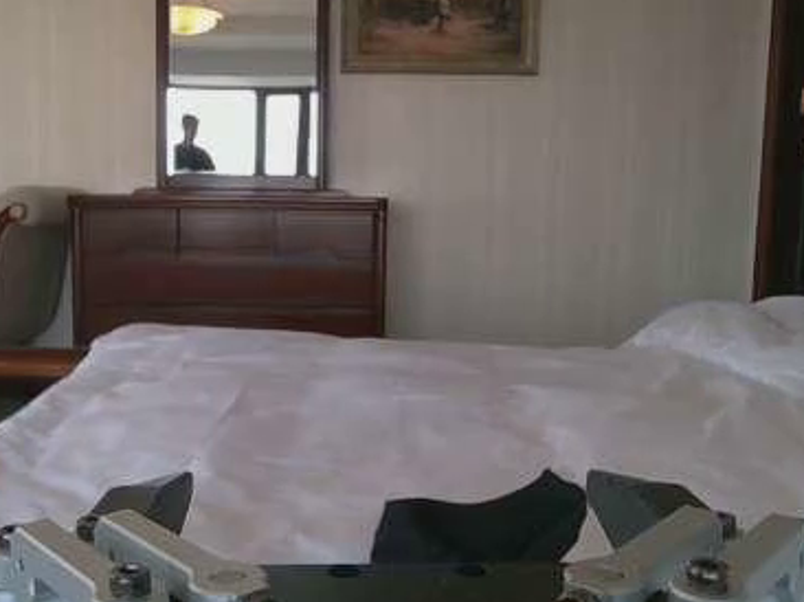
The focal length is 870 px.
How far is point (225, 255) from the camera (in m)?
3.119
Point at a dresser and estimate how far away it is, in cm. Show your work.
Position in the image: (216, 258)
Endpoints: (73, 269), (385, 259)
Span in pixels = √((385 − 73)² + (269 − 259)²) = 312 px
Real span ≈ 112.9 cm
Depth = focal length × real span ÷ span in pixels = 870 × 112.9 ÷ 312 = 314.8 cm
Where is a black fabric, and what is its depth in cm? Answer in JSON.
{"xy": [532, 521], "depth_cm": 56.9}
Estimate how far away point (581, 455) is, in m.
0.913
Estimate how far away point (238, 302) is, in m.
3.131
